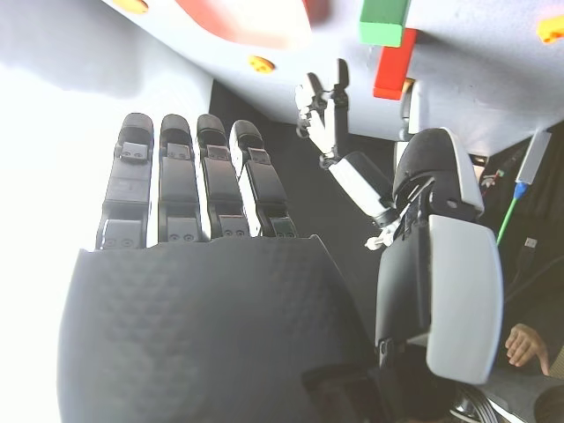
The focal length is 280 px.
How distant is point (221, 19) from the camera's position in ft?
1.163

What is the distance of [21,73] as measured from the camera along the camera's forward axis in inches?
15.61

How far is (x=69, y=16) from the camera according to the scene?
1.407ft

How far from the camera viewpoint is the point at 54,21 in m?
0.413

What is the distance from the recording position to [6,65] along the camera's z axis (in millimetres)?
376

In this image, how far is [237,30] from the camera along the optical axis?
1.216 feet

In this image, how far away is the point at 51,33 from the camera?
415 mm
